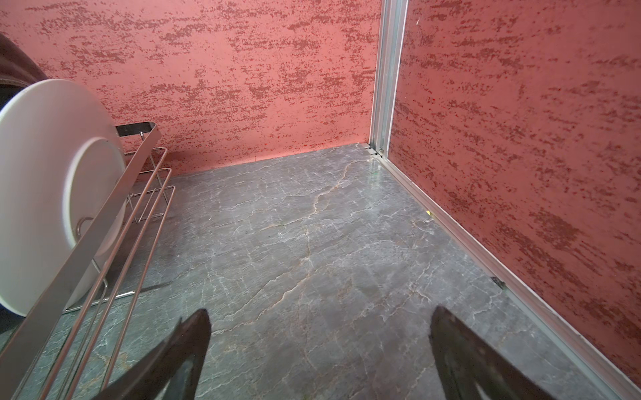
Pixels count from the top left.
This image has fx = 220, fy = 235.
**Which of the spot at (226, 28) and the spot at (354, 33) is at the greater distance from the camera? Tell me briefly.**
Farther: the spot at (354, 33)

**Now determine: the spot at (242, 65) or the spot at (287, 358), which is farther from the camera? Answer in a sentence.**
The farther one is the spot at (242, 65).

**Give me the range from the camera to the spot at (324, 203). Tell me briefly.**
Close to 13.2 inches.

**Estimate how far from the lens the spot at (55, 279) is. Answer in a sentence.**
That's 4.7 inches.

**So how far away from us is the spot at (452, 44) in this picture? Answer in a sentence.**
The spot at (452, 44) sits about 12.1 inches away.

